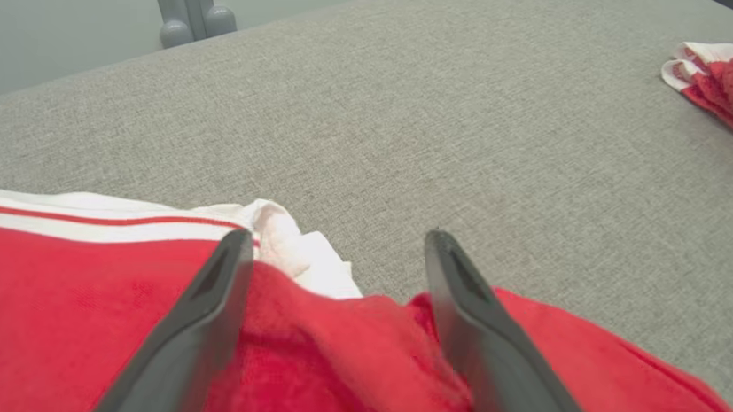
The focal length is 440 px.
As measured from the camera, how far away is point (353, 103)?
25.1 cm

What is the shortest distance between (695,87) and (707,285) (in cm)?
15.3

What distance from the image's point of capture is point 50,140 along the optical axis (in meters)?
0.215

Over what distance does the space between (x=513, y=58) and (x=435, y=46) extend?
0.051m

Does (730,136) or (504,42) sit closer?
(730,136)

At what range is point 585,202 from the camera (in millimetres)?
217

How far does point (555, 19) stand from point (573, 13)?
2.5 centimetres

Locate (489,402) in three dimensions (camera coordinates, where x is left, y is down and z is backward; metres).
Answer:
(-0.020, 0.032, -0.071)

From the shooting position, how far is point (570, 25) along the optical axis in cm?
34.1

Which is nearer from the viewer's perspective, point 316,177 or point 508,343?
point 508,343

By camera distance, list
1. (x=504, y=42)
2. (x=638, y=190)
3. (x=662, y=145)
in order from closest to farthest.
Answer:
(x=638, y=190)
(x=662, y=145)
(x=504, y=42)

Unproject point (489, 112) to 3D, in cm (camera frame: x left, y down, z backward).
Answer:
(-6.9, -5.3, -25.5)

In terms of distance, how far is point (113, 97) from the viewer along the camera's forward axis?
0.248 meters

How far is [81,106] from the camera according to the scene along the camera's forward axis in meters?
0.240

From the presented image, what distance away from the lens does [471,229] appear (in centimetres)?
19.7

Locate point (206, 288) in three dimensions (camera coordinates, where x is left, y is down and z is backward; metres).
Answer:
(0.032, 0.016, -0.084)

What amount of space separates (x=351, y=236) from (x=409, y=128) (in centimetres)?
8.0

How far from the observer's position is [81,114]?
0.767 feet

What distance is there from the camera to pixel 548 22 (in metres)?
0.343

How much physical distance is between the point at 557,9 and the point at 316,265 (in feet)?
1.054

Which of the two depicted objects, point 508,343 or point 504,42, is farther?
point 504,42

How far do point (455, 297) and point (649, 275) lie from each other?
15.0cm

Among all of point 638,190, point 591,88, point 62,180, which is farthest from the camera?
point 591,88
